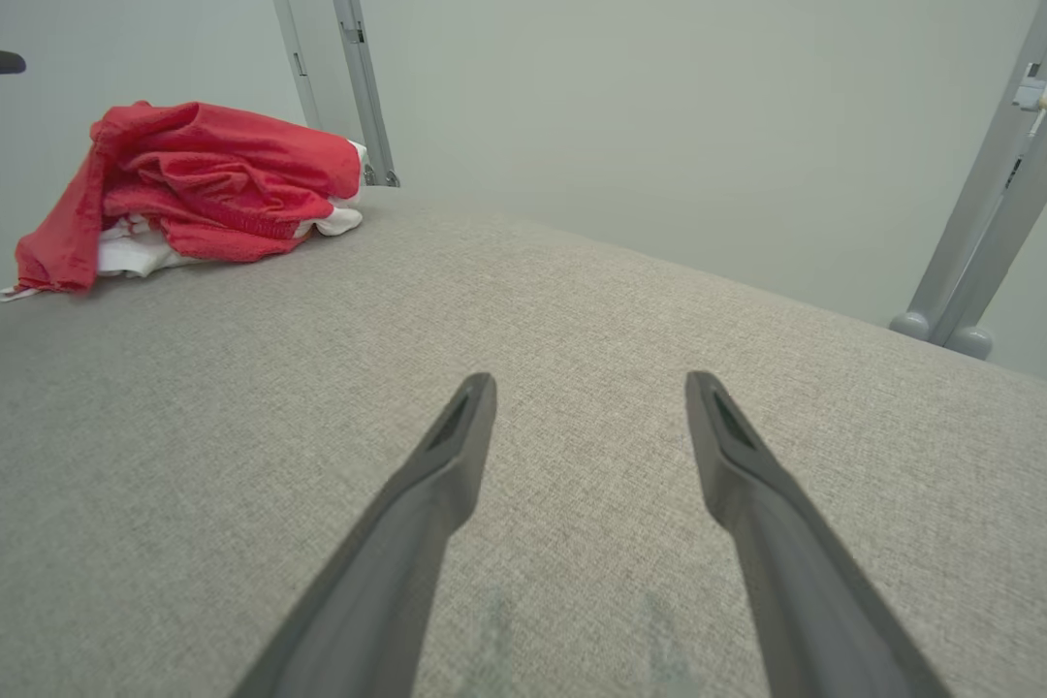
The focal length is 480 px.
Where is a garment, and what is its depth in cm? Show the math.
Position in the image: (197, 185)
Edges: (162, 106), (189, 263)
Size in the image = √((189 − 162)² + (263 − 106)²) = 159 px
Physical size ≈ 10.6 cm
Depth = focal length × physical size ÷ size in the image = 480 × 10.6 ÷ 159 = 32.0 cm
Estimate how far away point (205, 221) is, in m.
0.34
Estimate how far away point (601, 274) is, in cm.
34.5
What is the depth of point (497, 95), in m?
0.78
